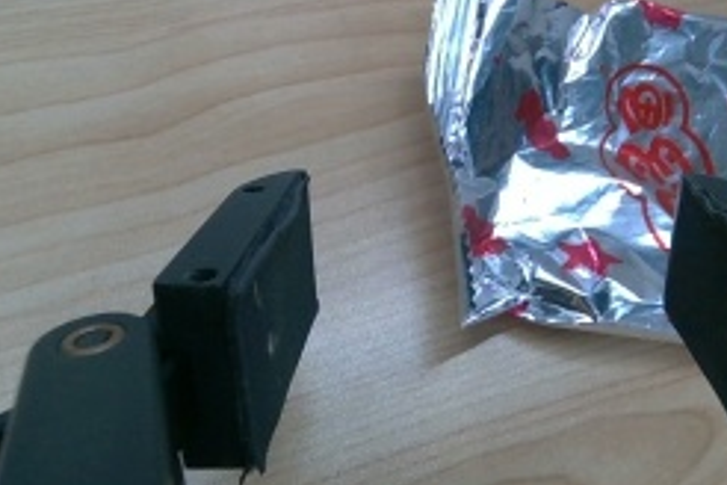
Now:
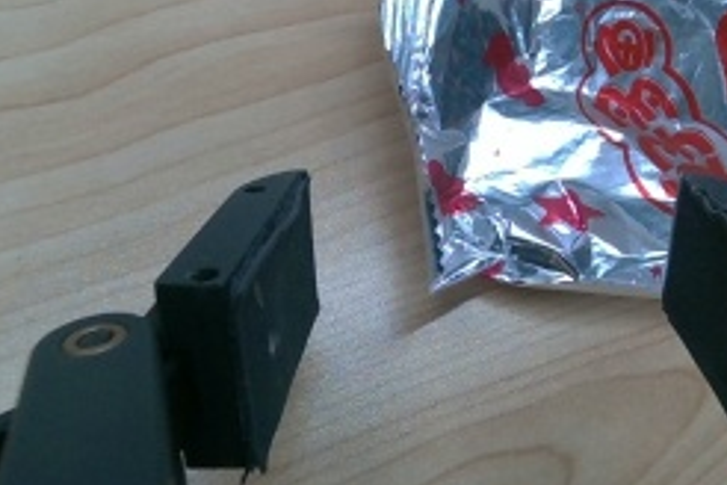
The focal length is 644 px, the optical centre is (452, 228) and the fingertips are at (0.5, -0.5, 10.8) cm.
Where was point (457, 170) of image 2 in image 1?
[488, 215]
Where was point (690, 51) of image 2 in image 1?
[705, 113]
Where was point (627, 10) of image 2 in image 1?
[648, 73]
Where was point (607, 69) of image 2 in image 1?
[628, 127]
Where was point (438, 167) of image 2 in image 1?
[471, 211]
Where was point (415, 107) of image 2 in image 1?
[452, 157]
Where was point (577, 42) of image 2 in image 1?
[601, 102]
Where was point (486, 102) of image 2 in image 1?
[516, 153]
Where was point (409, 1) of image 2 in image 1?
[450, 60]
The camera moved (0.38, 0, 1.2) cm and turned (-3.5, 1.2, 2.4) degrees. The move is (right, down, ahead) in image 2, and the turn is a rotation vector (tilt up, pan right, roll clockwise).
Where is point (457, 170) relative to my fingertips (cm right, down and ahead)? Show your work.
In image 1: (488, 215)
Lens distortion: small
Without the rotation = (488, 215) rotated by (3.5, -1.2, -2.4) degrees = (473, 174)
Parallax in x = 473 - 457 = 16 px
Pixels from centre = 473 - 452 = 21 px
Depth = (focal length × move right - pixels from centre × move ahead) / parallax = (644 × 0.38 - 21 × 1.2) / 16 = (244.72 - 25.2) / 16 = 219.52 / 16 = 13.7 cm
Right of the camera = (x - centre x) × depth / focal length = (457 - 452) × 13.7 / 644 = 0.1 cm
Down from the camera = (y - centre y) × depth / focal length = (170 - 228) × 13.7 / 644 = -1.2 cm
From the fingertips = (right, down, depth) - fingertips = (0.1, -1.2, 13.7) - (0.5, -0.5, 10.8) = (-0.4, -0.7, 2.9) cm
Between the fingers? no
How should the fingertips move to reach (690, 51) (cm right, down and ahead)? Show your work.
In image 1: (705, 113)
Lens distortion: small
Without the rotation = (705, 113) rotated by (3.5, -1.2, -2.4) degrees = (687, 63)
Parallax in y = 63 - 51 = 12 px
Pixels from centre = 63 - 228 = -165 px
Depth = (focal length × move down - pixels from centre × move ahead) / parallax = (644 × 0 - (-165) × 1.2) / 12 = (0 - (-198)) / 12 = 198 / 12 = 16.5 cm
Right of the camera = (x - centre x) × depth / focal length = (690 - 452) × 16.5 / 644 = 6.1 cm
Down from the camera = (y - centre y) × depth / focal length = (51 - 228) × 16.5 / 644 = -4.5 cm
From the fingertips = (right, down, depth) - fingertips = (6.1, -4.5, 16.5) - (0.5, -0.5, 10.8) = (5.6, -4.0, 5.7) cm
Between the fingers? no
